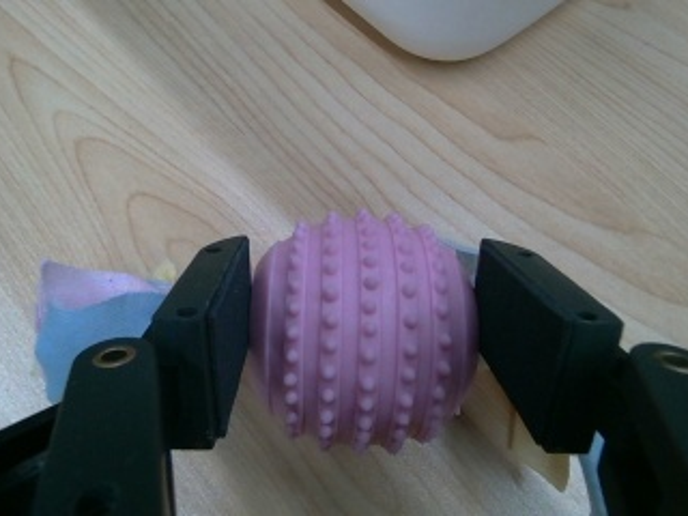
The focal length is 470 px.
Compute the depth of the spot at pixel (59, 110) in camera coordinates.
16.0cm

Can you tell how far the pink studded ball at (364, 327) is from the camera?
8.7cm

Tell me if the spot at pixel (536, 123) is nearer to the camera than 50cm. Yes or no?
Yes

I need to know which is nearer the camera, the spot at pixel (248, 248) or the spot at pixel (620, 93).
The spot at pixel (248, 248)

